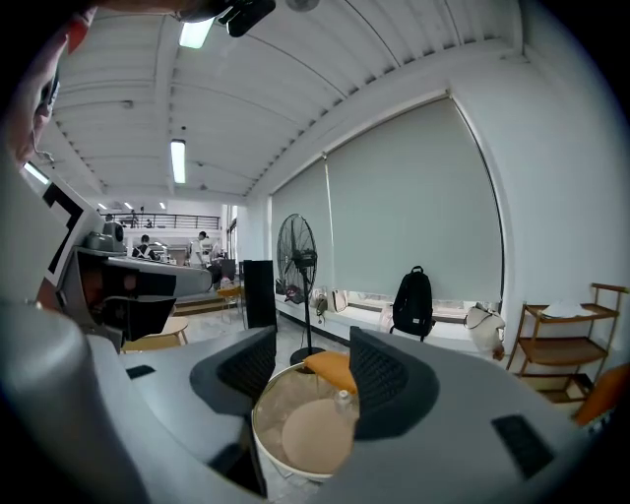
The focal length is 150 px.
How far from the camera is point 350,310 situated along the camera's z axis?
1.584 meters

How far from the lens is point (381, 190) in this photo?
4.301 ft

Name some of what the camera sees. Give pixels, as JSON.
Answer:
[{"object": "small container", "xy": [343, 400]}]

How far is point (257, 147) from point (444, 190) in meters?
2.424

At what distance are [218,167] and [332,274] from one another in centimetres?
268.6

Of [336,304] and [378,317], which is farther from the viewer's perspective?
[336,304]

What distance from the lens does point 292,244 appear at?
122.7 centimetres

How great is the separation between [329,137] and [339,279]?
1.767 metres

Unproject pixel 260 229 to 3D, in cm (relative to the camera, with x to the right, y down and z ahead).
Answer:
(-114.0, -50.5, 297.1)

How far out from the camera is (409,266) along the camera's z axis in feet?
3.779

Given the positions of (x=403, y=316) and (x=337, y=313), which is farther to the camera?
(x=337, y=313)

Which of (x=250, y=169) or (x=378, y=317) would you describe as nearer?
(x=378, y=317)

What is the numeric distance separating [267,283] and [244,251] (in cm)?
233.4

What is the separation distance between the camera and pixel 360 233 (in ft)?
4.928

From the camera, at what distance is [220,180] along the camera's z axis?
2.601 meters

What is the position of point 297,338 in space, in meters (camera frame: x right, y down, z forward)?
(-0.215, 1.044, 1.698)

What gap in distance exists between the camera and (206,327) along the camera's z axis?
1.849 meters

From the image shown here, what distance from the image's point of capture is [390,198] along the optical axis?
125.2 centimetres
